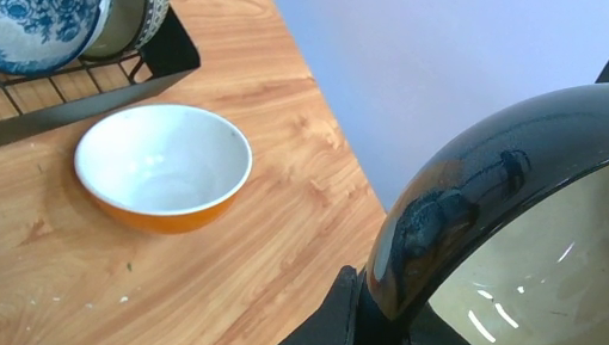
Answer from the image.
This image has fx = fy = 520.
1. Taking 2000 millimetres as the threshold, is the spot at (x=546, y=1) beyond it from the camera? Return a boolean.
False
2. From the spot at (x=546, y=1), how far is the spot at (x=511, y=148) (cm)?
Around 69.7 centimetres
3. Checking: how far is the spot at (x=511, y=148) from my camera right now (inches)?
Around 3.5 inches
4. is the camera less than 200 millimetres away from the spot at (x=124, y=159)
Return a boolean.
False
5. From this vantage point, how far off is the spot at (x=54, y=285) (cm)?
Around 34.1 centimetres
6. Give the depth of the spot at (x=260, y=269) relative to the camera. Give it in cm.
Around 50.5 centimetres
